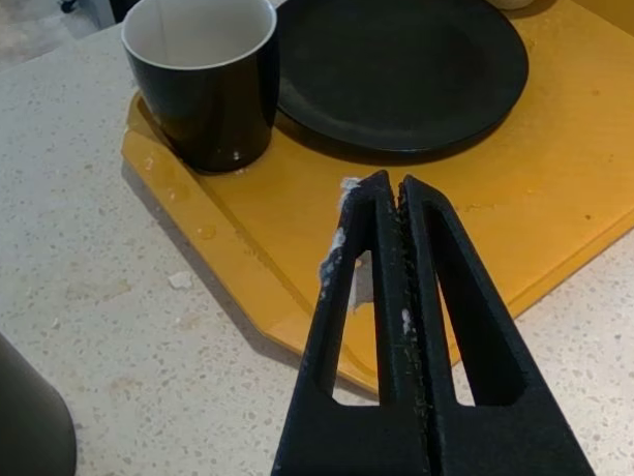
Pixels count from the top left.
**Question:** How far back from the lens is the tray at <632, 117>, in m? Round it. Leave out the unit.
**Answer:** 0.48

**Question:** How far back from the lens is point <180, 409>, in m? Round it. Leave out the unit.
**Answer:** 0.35

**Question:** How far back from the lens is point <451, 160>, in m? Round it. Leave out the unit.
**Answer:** 0.46

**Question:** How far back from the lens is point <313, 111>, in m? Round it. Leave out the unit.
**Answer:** 0.46

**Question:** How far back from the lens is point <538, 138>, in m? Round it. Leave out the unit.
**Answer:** 0.47

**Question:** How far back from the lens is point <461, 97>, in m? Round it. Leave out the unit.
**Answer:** 0.48

